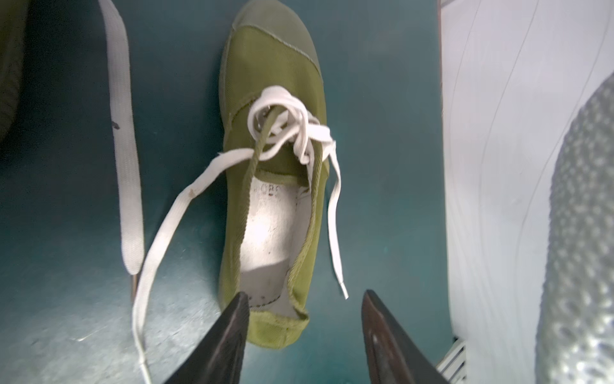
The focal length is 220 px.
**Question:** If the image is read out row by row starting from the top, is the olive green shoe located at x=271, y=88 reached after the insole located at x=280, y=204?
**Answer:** no

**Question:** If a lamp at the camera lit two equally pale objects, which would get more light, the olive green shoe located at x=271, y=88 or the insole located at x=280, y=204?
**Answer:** the olive green shoe

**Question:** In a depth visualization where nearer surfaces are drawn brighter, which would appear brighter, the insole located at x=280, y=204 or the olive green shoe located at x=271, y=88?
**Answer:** the olive green shoe

